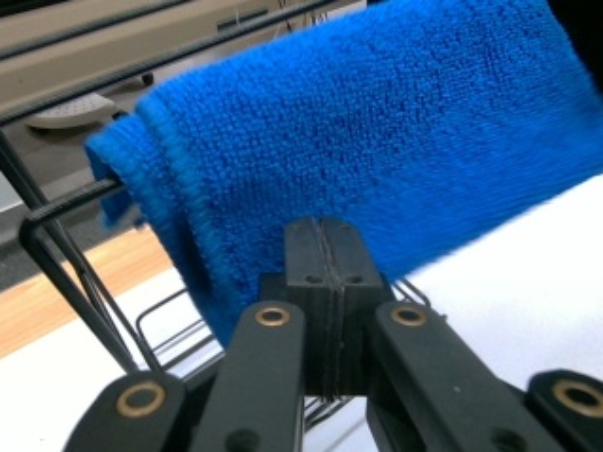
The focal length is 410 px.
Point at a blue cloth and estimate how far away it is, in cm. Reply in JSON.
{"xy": [409, 121], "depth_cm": 13.0}
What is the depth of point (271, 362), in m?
0.058
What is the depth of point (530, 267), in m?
0.390
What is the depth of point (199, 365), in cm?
33.7
